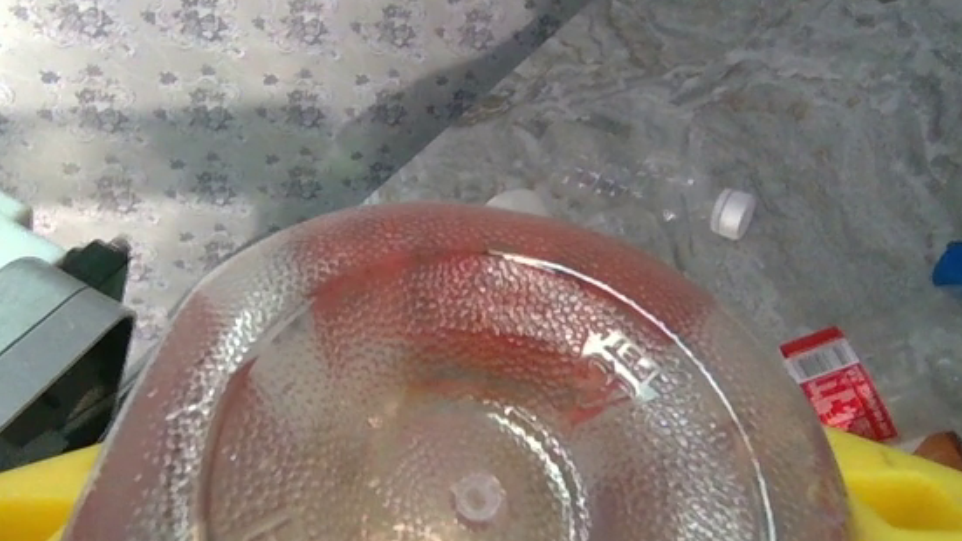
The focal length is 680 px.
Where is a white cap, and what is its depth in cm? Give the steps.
Position in the image: (732, 212)
Edge pixels: (723, 236), (741, 191)
Apparent size = √((741 − 723)² + (236 − 191)²) = 48 px
Actual size ≈ 3.2 cm
Depth = focal length × actual size ÷ apparent size = 680 × 3.2 ÷ 48 = 45.3 cm
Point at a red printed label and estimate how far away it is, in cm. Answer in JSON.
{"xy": [821, 360], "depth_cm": 34.6}
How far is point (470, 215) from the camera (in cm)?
7.8
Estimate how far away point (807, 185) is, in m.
0.456
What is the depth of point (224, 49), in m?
0.574
